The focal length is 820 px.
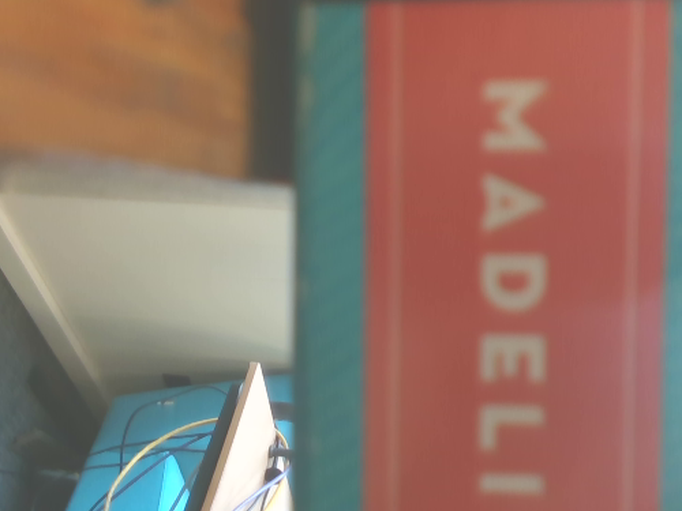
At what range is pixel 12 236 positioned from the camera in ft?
5.708

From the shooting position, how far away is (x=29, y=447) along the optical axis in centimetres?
191.8

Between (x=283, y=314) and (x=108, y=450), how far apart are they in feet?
1.647

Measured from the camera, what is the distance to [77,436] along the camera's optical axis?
83.65 inches

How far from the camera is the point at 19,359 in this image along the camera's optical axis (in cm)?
188.3

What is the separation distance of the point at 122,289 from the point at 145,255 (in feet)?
0.420

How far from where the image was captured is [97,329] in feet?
6.322

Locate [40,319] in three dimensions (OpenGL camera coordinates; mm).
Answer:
(-683, -146, -1904)

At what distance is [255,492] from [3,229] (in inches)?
36.22

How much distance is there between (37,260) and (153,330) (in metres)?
0.296

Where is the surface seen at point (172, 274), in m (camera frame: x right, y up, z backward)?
(-0.361, -0.041, -1.783)

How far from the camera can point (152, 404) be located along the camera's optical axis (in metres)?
1.975

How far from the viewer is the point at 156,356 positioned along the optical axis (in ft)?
6.481

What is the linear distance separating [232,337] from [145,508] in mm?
491

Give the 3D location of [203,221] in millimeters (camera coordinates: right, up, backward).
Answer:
(-277, 69, -1675)

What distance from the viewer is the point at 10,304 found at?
1.837 m

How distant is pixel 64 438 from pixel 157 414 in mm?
298

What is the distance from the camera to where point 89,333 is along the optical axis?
194.1 cm
